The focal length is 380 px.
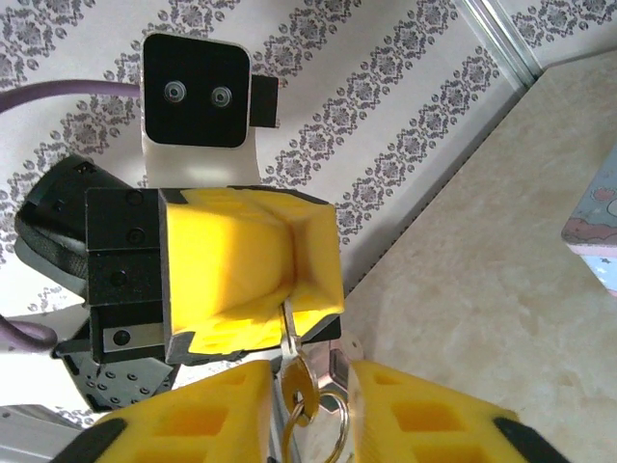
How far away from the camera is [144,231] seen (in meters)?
0.14

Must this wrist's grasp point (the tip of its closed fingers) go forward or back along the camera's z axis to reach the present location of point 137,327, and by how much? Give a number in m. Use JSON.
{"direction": "forward", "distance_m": 0.056}

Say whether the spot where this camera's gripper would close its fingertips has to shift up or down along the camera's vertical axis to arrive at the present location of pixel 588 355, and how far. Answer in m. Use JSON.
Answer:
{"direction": "down", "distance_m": 0.060}

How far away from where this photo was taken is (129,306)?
0.486 ft

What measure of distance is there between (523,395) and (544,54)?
60.5 cm

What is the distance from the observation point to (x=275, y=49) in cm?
60.5

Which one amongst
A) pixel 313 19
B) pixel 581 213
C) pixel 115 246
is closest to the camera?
pixel 115 246

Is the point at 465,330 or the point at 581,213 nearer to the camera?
the point at 581,213

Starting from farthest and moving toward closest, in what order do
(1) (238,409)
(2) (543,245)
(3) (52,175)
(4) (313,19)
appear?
(4) (313,19) > (2) (543,245) > (3) (52,175) > (1) (238,409)

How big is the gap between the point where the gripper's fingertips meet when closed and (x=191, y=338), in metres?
0.04

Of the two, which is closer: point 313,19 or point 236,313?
point 236,313

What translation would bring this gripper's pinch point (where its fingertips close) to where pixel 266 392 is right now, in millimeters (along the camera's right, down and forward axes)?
(-9, -4, -17)

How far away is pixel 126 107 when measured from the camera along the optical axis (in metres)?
0.54

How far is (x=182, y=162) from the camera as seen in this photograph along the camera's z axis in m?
0.16

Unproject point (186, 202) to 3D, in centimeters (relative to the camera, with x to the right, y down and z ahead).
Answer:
(-3.4, -0.9, 10.6)

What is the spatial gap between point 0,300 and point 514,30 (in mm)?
924

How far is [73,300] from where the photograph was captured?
0.56 meters

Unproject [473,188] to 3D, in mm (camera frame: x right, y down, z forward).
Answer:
(253, -72, 578)

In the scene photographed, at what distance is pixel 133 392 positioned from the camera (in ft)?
0.80

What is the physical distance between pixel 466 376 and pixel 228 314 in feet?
1.14

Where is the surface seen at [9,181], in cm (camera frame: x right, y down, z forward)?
(-41.5, -7.5, 52.0)

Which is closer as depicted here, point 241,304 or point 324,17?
point 241,304

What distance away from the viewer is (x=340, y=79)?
2.095 ft

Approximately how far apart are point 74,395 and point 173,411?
255mm

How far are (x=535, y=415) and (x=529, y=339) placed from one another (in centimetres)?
7.1

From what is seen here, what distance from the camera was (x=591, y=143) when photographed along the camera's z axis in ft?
1.48

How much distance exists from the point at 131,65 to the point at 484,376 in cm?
61.2
